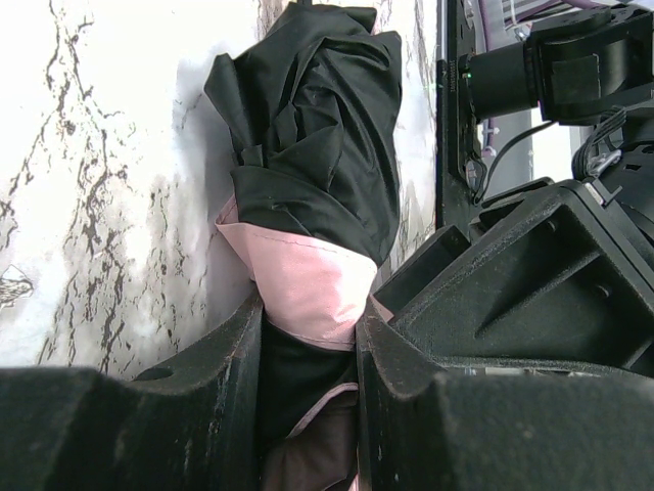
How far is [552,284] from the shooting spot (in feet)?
0.443

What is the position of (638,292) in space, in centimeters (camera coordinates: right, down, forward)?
(10.0, 1.4, 12.9)

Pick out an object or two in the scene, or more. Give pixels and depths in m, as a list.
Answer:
- umbrella (308, 277): 0.112 m

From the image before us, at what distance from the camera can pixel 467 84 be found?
0.378 metres

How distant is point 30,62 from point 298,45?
0.070m

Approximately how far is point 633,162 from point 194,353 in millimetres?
197

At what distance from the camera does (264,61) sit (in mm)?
123

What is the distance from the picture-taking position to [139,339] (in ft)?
0.370

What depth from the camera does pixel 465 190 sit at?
1.312 feet

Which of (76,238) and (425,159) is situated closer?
(76,238)

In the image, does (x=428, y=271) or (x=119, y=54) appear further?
(x=428, y=271)

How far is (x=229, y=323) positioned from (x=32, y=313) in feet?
0.148

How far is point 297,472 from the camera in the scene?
10.6 cm

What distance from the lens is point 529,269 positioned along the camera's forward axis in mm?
139

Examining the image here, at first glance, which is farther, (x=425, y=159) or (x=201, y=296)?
(x=425, y=159)

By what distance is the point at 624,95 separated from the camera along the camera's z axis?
31.2 cm

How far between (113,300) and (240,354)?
4.5 centimetres

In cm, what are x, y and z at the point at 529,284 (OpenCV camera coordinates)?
(7.0, 1.2, 13.9)
